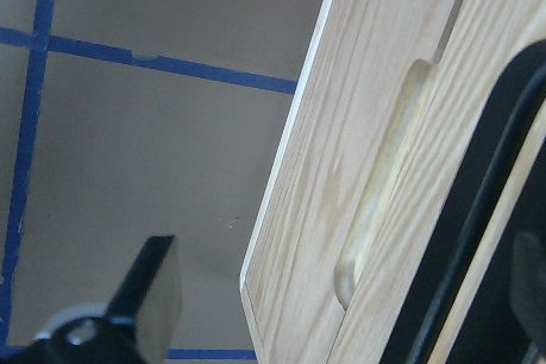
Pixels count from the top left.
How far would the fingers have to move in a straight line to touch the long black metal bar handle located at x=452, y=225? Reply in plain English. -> Around 3.2 centimeters to the long black metal bar handle located at x=452, y=225.
